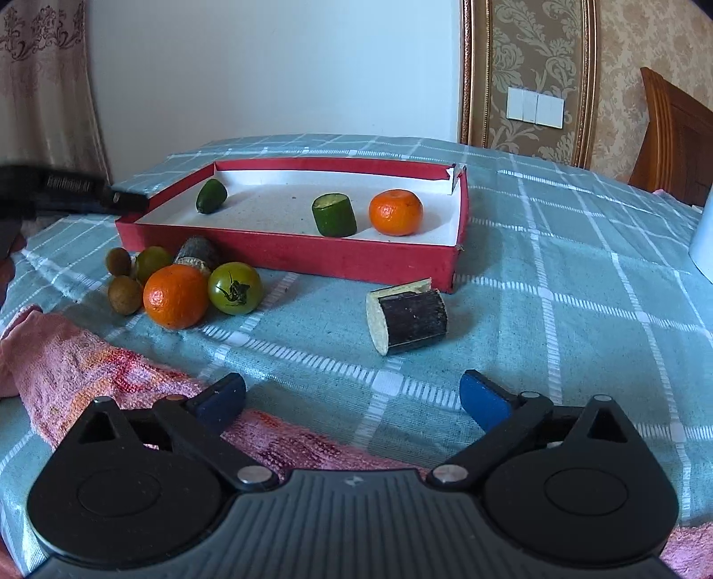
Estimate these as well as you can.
**Question:** I want to know how far the spot at pixel (607, 319) is from the camera. Answer in millimetres.
**Answer:** The depth is 182 millimeters.

**Question:** What's the depth to the spot at pixel (231, 392) in millimetres?
**Answer:** It's 115 millimeters away.

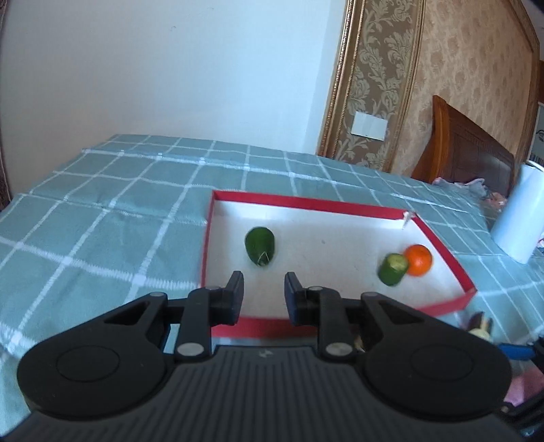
**Question:** I want to know how far the spot at pixel (178, 195) is from the camera. Answer in millimetres.
**Answer:** The depth is 355 millimeters.

**Question:** What's the depth to the spot at pixel (468, 269) in millimetres?
**Answer:** It's 310 millimeters away.

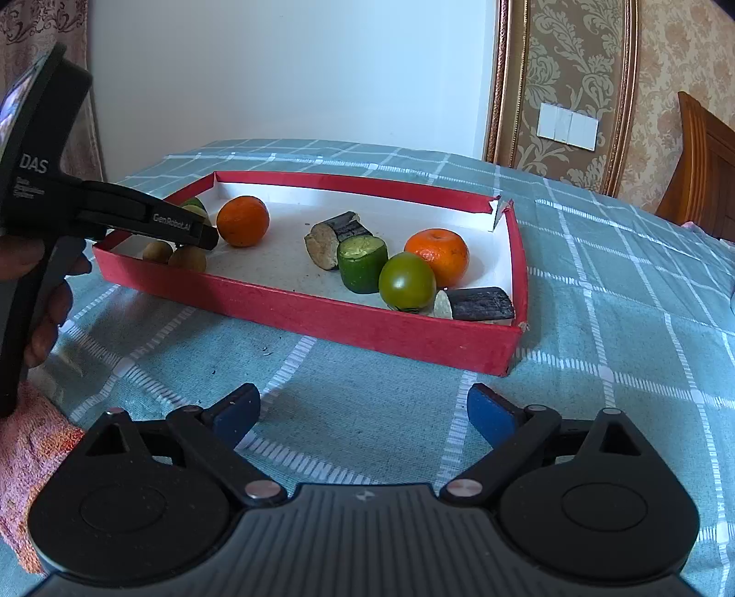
**Question:** I want to know how far the spot at pixel (104, 309) is from the camera. Answer in millimetres.
**Answer:** The depth is 201 millimeters.

**Question:** What's the depth to the spot at pixel (495, 322) in millimetres?
**Answer:** It's 164 millimeters away.

